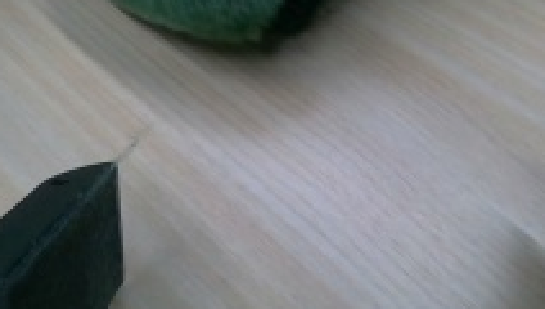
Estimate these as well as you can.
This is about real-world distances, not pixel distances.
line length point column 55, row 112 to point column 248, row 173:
45 millimetres
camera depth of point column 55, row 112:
123 millimetres
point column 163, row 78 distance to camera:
126 millimetres
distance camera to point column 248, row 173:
114 millimetres
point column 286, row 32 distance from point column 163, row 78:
29 millimetres
